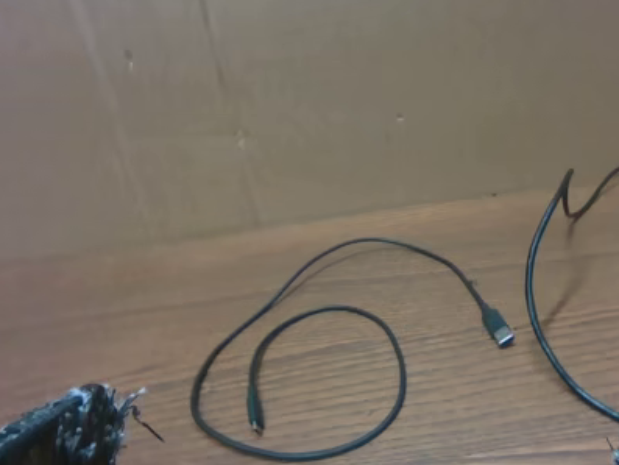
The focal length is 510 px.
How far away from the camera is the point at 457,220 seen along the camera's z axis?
0.56 metres

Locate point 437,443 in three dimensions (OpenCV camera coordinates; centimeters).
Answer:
(7.8, 12.9, 30.0)

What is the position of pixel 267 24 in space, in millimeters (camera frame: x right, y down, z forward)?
(-44, -227, 559)

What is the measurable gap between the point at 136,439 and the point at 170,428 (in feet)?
0.08

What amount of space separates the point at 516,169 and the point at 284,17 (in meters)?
0.32

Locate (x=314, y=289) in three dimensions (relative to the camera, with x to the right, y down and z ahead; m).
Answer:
(0.006, 0.055, 0.496)

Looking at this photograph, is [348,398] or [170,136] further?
[170,136]

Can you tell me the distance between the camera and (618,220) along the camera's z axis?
18.82 inches

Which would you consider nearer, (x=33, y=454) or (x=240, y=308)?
(x=33, y=454)

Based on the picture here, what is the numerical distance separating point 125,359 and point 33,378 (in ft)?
0.26

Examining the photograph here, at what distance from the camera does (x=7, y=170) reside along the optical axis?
682mm

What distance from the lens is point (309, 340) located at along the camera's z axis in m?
0.42

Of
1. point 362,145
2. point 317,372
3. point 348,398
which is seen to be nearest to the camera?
point 348,398

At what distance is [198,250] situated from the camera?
0.64 meters

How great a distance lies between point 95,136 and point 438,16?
426 mm

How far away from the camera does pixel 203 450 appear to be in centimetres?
34.5

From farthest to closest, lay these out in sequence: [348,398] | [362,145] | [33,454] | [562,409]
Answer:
[362,145] > [348,398] > [562,409] > [33,454]

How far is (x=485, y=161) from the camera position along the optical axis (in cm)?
58.5

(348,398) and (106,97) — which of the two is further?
(106,97)

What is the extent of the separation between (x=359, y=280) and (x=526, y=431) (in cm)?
22.8

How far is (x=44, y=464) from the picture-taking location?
78 millimetres

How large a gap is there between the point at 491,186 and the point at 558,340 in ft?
0.93

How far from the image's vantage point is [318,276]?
516mm
